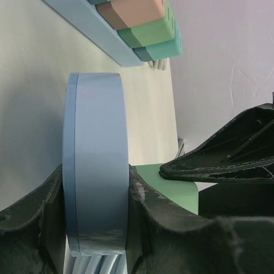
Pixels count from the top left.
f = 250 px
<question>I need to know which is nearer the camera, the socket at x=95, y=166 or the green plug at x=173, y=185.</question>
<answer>the socket</answer>
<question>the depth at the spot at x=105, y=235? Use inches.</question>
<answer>~4.4 in</answer>
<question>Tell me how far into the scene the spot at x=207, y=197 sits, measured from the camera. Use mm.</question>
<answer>~173 mm</answer>
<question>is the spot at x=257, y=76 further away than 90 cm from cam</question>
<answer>no</answer>
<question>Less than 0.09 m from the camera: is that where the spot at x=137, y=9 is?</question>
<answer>no</answer>
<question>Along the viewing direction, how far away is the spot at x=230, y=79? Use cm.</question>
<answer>~66.3 cm</answer>
